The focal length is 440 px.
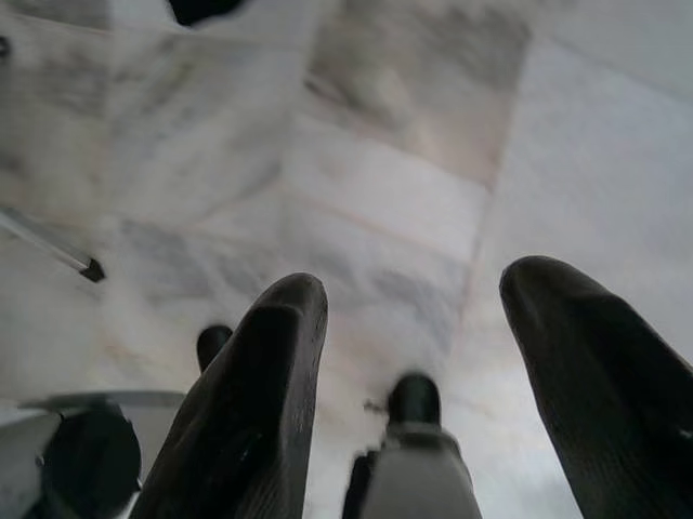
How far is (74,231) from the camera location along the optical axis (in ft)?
2.49

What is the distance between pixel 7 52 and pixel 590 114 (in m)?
1.06

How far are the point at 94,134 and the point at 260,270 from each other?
451mm

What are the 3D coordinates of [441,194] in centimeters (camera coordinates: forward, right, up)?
(62.7, 13.3, 8.7)

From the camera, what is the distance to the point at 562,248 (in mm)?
599

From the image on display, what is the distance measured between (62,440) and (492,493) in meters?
0.52

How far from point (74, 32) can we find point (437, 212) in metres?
0.79

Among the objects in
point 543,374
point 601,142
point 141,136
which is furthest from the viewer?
point 141,136

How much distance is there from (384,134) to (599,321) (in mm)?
605

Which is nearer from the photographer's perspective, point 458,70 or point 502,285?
point 502,285

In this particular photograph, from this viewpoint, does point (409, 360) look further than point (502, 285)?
Yes

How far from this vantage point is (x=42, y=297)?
741 mm

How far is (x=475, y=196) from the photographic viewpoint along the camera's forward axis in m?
0.62

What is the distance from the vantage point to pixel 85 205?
0.77 m

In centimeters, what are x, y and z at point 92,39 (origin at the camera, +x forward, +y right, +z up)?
(84.2, -49.3, 41.7)

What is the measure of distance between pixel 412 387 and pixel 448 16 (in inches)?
21.23

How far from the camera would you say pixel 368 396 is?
2.036 feet

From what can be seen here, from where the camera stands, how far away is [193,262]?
674 millimetres

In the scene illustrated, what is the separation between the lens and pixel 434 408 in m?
0.61

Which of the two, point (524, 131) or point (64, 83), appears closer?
point (524, 131)

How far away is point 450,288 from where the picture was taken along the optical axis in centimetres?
61.7

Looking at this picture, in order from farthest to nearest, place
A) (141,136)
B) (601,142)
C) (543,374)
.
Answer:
(141,136) → (601,142) → (543,374)

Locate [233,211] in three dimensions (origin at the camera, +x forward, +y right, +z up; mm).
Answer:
(672, -175, 67)
